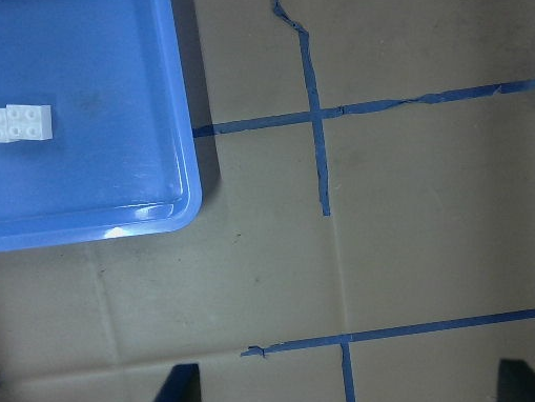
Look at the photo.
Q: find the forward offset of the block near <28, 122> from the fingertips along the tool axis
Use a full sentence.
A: The approach depth from the fingertips to the block near <28, 122> is about 30.4 centimetres.
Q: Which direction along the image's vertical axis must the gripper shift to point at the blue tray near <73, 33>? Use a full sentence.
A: In this camera frame, the fingers aim at the blue tray near <73, 33> once they move up.
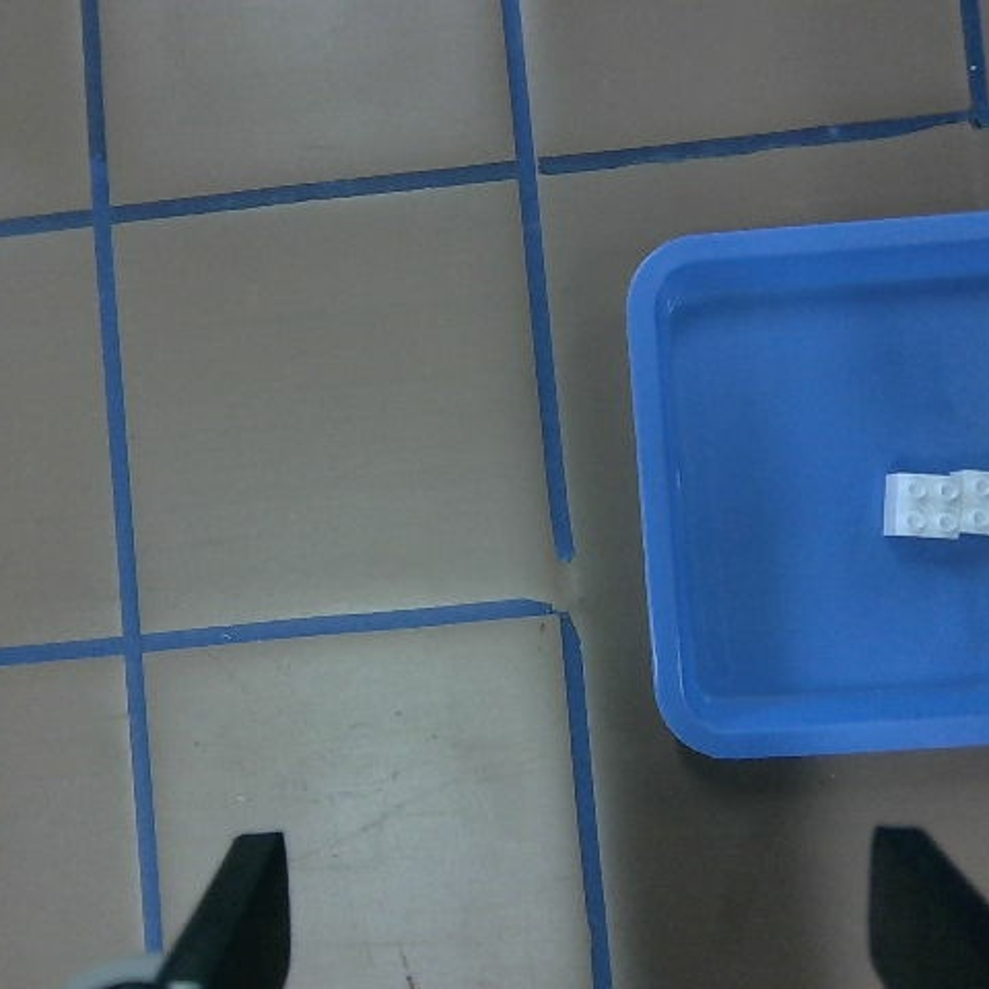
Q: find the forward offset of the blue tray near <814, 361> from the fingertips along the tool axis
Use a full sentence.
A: The approach depth from the fingertips to the blue tray near <814, 361> is about 36.2 centimetres.
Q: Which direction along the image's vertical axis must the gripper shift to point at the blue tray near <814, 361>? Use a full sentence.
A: In this camera frame, the fingers aim at the blue tray near <814, 361> once they move up.
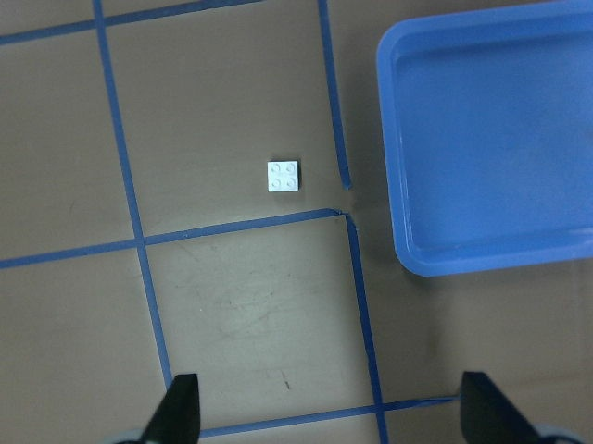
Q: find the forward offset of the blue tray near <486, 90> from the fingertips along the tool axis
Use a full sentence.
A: The approach depth from the fingertips to the blue tray near <486, 90> is about 31.3 centimetres.
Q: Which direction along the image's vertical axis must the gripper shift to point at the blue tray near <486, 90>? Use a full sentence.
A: In this camera frame, the fingers aim at the blue tray near <486, 90> once they move up.
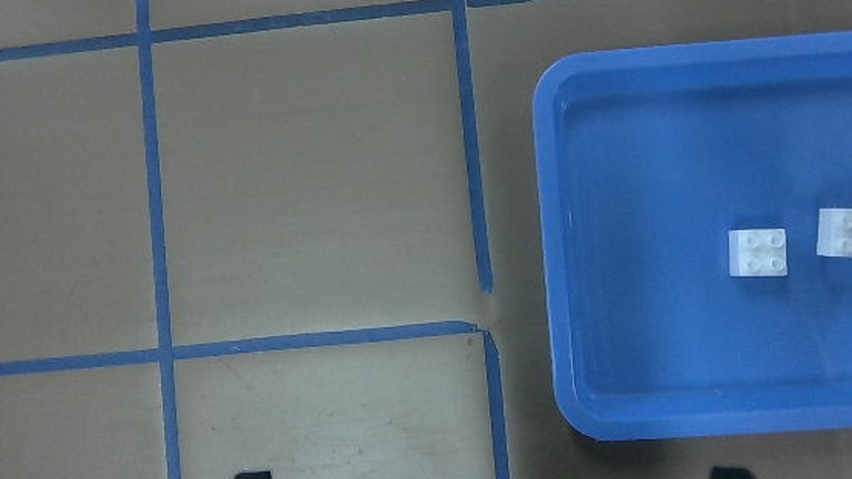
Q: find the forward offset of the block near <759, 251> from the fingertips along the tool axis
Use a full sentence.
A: The approach depth from the fingertips to the block near <759, 251> is about 32.9 centimetres.
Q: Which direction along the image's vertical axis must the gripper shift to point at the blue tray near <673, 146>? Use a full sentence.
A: In this camera frame, the fingers aim at the blue tray near <673, 146> once they move up.
